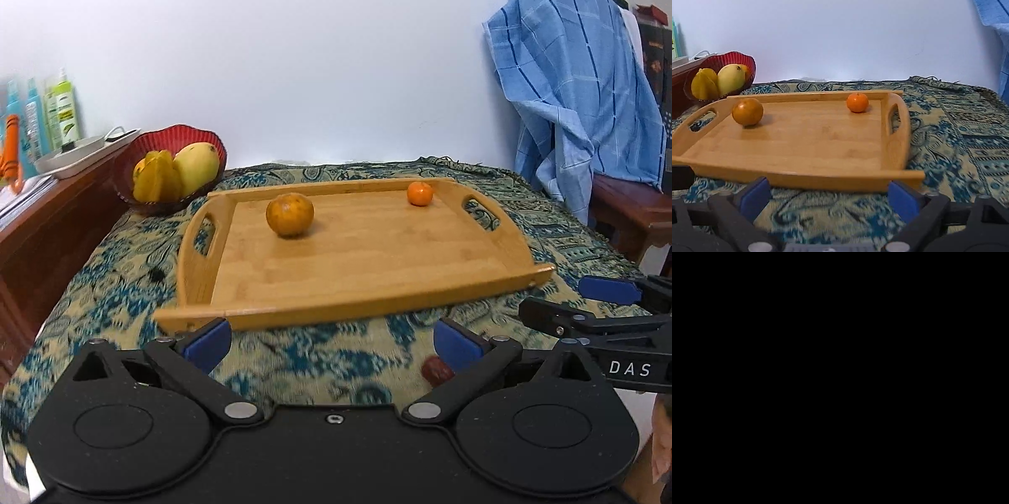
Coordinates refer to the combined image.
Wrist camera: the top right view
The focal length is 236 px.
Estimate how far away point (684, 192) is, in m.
0.25
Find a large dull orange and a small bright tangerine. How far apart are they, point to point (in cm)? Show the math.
Large dull orange: at (747, 111), depth ~ 36.3 cm
Small bright tangerine: at (857, 102), depth ~ 38.7 cm
Offset in the image plane ~ 17.9 cm
Depth offset = 38.7 - 36.3 = 2.4 cm
Total distance = sqrt(offset in the image plane**2 + depth offset**2) = sqrt(17.9**2 + 2.4**2) = 18.1 cm
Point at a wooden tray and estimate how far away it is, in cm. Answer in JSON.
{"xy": [801, 156], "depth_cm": 29.7}
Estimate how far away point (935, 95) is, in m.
0.49
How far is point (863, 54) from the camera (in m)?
0.70
